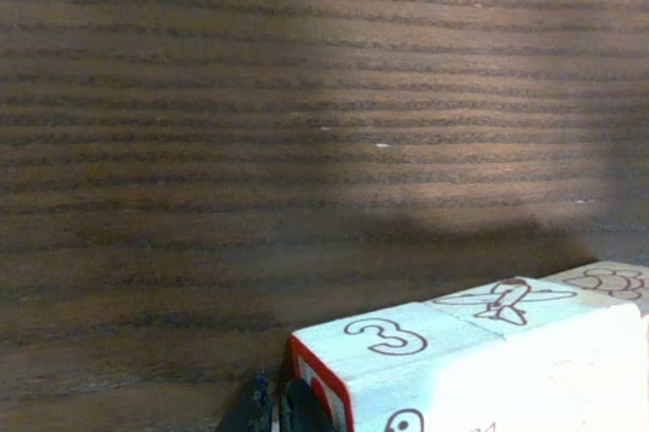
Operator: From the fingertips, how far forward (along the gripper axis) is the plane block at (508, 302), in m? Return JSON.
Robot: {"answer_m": 0.012}
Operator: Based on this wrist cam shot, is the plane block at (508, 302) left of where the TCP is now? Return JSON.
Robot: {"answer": false}
